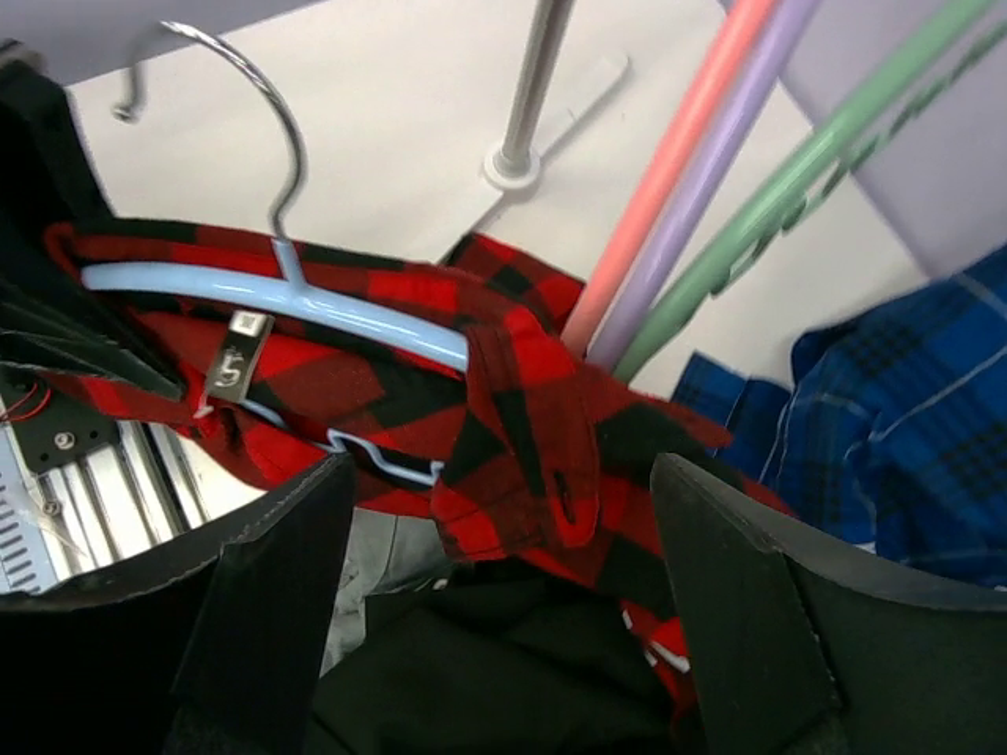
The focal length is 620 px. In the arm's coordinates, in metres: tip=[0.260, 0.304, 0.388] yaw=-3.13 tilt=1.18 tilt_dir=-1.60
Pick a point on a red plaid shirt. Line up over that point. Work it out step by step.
Red plaid shirt: at (546, 447)
Going straight down, the gripper lands at: (488, 503)
Error right in the picture ≈ 0.018 m
Error up in the picture ≈ 0.016 m
Picture right, in the arm's axes = (cos(yaw), sin(yaw)) = (cos(-3.13), sin(-3.13)) = (-1.000, -0.012)
Picture up, in the arm's axes = (-sin(yaw), cos(yaw)) = (0.012, -1.000)
Move = error right × picture right + error up × picture up = 0.018 × (-1.000, -0.012) + 0.016 × (0.012, -1.000) = (-0.018, -0.016) m
Goal = tip + move = (0.260, 0.304) + (-0.018, -0.016) = (0.242, 0.288) m
Distance to move = √((-0.018)² + (-0.016)²) = 0.024 m
Lined up already (within 0.02 m)? 0.024 ≥ 0.02, so no
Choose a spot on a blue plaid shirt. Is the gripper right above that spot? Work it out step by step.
Blue plaid shirt: at (883, 449)
Going straight down, the gripper lands at: (488, 503)
Error right in the picture ≈ 0.264 m
Error up in the picture ≈ 0.051 m
Picture right, in the arm's axes = (cos(yaw), sin(yaw)) = (cos(-3.13), sin(-3.13)) = (-1.000, -0.012)
Picture up, in the arm's axes = (-sin(yaw), cos(yaw)) = (0.012, -1.000)
Move = error right × picture right + error up × picture up = 0.264 × (-1.000, -0.012) + 0.051 × (0.012, -1.000) = (-0.263, -0.054) m
Goal = tip + move = (0.260, 0.304) + (-0.263, -0.054) = (-0.003, 0.250) m
Distance to move = √((-0.263)² + (-0.054)²) = 0.268 m
Lined up (within 0.02 m)? 0.268 ≥ 0.02, so no
